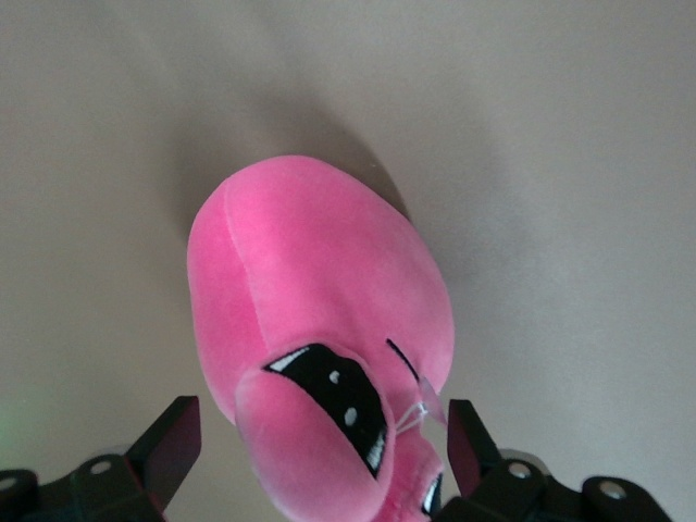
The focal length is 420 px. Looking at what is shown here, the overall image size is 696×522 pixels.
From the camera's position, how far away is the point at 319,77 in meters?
0.237

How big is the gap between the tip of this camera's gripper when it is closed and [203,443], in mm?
298

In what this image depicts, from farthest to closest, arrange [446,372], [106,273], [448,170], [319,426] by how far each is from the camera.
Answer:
[106,273] → [448,170] → [446,372] → [319,426]

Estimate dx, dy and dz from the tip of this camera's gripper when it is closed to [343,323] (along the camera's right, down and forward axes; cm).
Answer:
(0.7, -4.0, -0.1)

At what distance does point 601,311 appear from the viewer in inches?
12.13

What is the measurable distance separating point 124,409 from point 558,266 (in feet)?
1.280

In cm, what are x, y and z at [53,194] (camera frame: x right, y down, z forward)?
(-20.1, -4.8, 28.3)

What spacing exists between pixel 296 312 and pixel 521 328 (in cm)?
22.0

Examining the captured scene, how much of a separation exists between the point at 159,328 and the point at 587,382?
1.152 feet

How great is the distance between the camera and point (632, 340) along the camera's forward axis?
32.0cm

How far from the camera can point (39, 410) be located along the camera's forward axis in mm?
394

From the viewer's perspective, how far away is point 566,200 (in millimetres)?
267

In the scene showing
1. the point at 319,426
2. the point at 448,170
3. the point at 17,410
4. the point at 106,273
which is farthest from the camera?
the point at 17,410

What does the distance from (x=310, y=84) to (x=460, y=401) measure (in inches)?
7.38

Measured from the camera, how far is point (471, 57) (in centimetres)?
22.8

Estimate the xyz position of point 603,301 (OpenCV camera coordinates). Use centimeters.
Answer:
(18.3, 2.6, 30.4)

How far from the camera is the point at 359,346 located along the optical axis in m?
0.163

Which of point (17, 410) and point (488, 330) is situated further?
point (17, 410)

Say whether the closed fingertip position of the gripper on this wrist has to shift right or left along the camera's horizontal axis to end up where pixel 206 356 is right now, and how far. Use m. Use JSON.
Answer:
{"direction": "left", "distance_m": 0.057}

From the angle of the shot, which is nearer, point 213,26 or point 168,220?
point 213,26

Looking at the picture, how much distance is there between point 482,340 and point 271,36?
254mm

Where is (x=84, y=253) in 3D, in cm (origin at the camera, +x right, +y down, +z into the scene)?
(-19.5, -0.9, 30.5)

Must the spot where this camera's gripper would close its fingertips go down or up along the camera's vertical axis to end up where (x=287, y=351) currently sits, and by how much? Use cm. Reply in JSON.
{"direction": "up", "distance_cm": 3.2}

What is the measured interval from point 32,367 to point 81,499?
1.148 ft

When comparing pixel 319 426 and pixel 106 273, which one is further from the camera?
pixel 106 273

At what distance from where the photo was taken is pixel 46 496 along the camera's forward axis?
102 millimetres

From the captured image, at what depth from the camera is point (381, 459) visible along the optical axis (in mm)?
136
